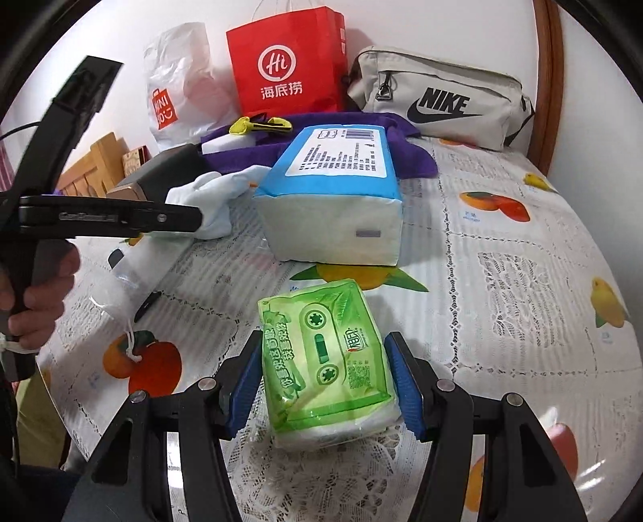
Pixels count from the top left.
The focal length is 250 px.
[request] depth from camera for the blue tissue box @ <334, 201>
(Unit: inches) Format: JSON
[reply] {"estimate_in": 5.2}
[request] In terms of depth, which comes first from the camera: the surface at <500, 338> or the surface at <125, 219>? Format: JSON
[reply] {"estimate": "surface at <125, 219>"}
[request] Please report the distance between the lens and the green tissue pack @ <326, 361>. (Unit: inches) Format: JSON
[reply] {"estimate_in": 3.8}
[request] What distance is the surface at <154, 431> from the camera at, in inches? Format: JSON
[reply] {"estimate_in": 2.0}
